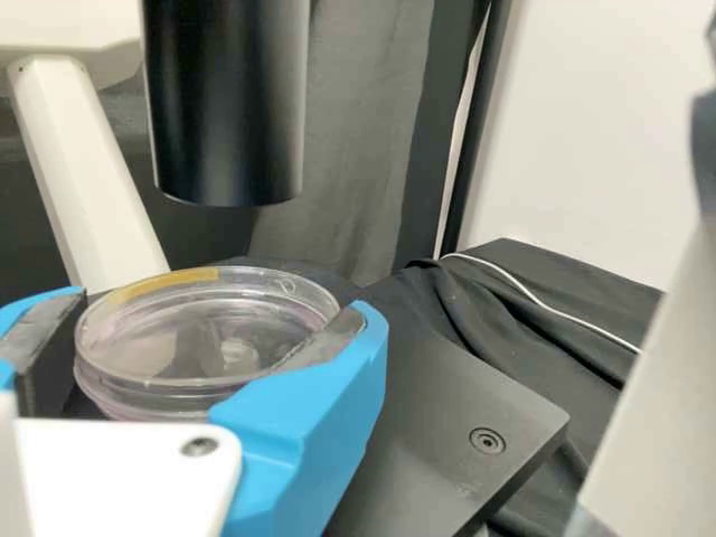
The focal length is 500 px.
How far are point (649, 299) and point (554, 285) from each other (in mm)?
115

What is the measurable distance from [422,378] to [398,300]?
0.403 meters

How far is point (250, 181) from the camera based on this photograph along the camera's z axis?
0.440 ft

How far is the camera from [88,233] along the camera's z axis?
0.798 ft

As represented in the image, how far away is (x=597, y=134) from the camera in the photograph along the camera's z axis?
69.4cm

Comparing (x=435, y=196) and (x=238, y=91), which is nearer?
(x=238, y=91)

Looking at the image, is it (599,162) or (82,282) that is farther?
(599,162)

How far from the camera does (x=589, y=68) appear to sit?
0.684 m

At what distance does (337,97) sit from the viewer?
66.2cm

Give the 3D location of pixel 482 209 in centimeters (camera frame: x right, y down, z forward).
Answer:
(21.1, -9.8, 85.2)

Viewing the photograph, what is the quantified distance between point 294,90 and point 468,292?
518 mm

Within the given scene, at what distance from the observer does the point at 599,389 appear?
480mm

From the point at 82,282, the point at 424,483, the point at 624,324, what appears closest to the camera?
the point at 424,483

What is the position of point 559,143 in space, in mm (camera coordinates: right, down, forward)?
(293, -180, 736)

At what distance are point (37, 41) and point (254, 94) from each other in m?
0.188

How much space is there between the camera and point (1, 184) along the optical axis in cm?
47.1

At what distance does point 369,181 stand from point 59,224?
532 millimetres

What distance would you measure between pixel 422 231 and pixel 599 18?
38.5cm

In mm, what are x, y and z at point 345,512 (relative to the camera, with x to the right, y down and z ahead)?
(-4, 73, 151)

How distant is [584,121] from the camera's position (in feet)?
2.308

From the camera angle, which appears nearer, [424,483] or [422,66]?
[424,483]

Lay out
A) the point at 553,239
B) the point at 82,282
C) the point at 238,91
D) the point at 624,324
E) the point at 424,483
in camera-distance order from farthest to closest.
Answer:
the point at 553,239, the point at 624,324, the point at 82,282, the point at 424,483, the point at 238,91

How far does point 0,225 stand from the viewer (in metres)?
0.482
